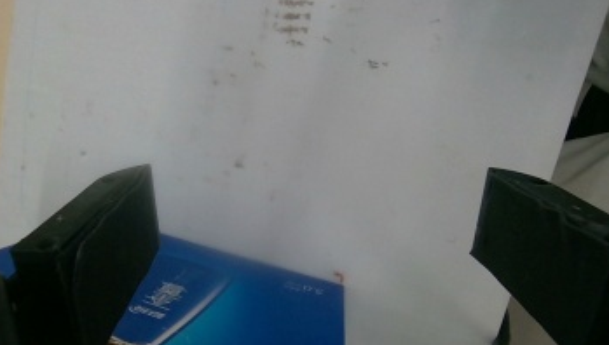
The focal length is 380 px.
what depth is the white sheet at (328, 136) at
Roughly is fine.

~13 in.

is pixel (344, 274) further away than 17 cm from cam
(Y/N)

Y.

